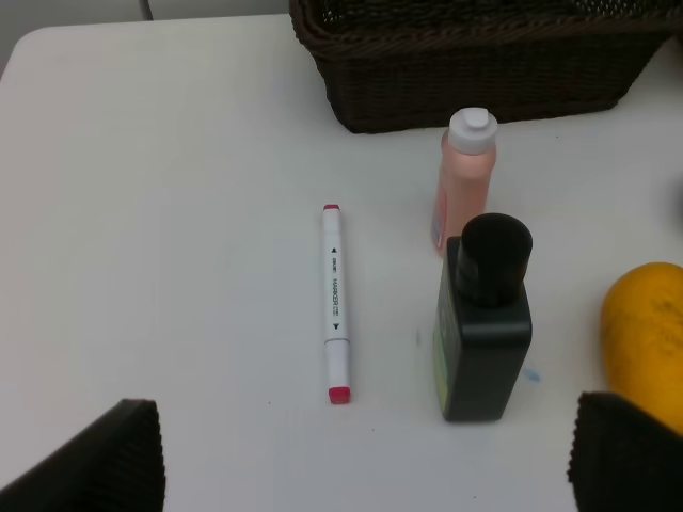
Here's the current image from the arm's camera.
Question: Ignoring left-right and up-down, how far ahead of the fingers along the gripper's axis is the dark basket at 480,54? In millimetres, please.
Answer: ~380 millimetres

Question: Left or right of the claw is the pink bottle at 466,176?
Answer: Right

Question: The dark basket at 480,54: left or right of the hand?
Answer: Right

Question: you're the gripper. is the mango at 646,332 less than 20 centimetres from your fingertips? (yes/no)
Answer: No

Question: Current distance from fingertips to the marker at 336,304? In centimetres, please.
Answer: ~29.2 centimetres

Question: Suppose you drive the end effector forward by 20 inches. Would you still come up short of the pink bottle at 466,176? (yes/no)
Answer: No

